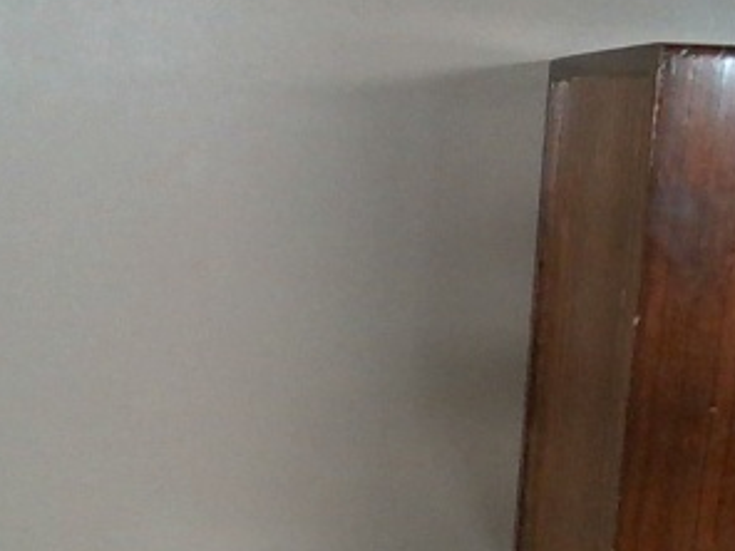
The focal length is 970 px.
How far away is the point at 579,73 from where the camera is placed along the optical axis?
1.732 feet

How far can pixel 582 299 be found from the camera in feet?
1.64

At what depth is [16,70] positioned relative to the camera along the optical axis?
593 millimetres

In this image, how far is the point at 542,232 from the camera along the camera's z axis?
0.61 meters

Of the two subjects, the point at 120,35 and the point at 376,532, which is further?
the point at 376,532

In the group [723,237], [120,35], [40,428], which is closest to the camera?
[723,237]

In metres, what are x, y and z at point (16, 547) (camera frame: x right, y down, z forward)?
(-0.239, 0.185, 0.648)

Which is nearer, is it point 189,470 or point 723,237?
point 723,237

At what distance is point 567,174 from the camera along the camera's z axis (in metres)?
0.54

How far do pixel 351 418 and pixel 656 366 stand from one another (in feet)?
0.87

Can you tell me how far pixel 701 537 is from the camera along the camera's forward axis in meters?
0.43

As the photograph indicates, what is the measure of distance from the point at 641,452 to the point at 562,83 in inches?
9.56

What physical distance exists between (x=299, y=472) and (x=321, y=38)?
28.2 centimetres

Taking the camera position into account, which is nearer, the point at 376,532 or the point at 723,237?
the point at 723,237

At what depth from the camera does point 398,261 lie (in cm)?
61.7

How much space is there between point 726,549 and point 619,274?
0.433 ft

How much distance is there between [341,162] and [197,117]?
0.308ft

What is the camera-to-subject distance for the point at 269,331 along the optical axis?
62.4cm

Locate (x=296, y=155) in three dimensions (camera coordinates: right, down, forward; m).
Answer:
(-0.044, -0.075, 0.605)

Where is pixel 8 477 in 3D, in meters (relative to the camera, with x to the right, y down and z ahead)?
(-0.240, 0.136, 0.639)

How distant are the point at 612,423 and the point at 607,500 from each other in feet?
0.12

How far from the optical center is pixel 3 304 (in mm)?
618

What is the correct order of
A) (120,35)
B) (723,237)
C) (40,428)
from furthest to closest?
1. (40,428)
2. (120,35)
3. (723,237)
